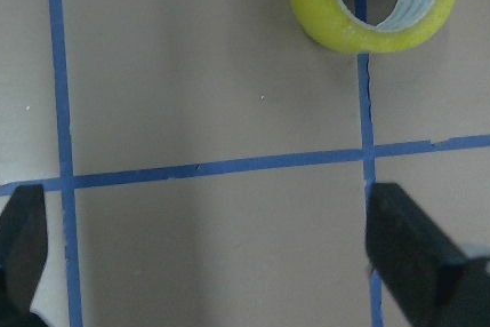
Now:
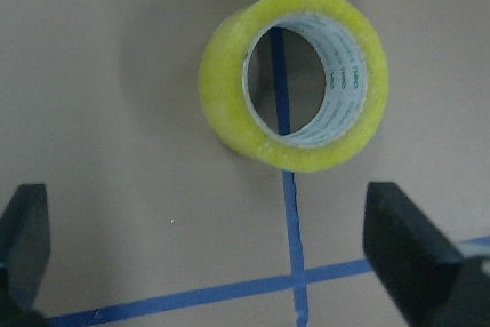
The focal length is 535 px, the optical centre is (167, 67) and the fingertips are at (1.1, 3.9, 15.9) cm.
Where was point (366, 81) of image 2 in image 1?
out of view
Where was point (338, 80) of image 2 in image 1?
out of view
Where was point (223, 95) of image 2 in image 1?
out of view
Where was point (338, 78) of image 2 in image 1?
out of view
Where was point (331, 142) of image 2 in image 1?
[405, 29]
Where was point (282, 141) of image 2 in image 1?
[363, 25]
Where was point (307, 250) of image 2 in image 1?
[377, 129]
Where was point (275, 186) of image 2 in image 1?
[351, 74]
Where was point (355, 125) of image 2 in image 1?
[427, 15]
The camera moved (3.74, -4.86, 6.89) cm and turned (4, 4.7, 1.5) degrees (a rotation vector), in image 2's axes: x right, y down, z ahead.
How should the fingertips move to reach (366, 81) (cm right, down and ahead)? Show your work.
In image 1: out of view, so can't triangulate
Estimated depth ≈ 32.5 cm
Right of the camera = (x − centre x) × depth ÷ focal length = (366 − 167) × 32.5 ÷ 535 = 12.1 cm
Down from the camera = (y − centre y) × depth ÷ focal length = (81 − 67) × 32.5 ÷ 535 = 0.9 cm
From the fingertips = (right, down, depth) − fingertips = (12.1, 0.9, 32.5) − (1.1, 3.9, 15.9) = (11.0, -3.0, 16.6) cm
Between the fingers? no
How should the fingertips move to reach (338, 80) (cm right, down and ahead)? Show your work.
In image 1: out of view, so can't triangulate
Estimated depth ≈ 35.2 cm
Right of the camera = (x − centre x) × depth ÷ focal length = (338 − 167) × 35.2 ÷ 535 = 11.3 cm
Down from the camera = (y − centre y) × depth ÷ focal length = (80 − 67) × 35.2 ÷ 535 = 0.9 cm
From the fingertips = (right, down, depth) − fingertips = (11.3, 0.9, 35.2) − (1.1, 3.9, 15.9) = (10.2, -3.0, 19.3) cm
Between the fingers? no
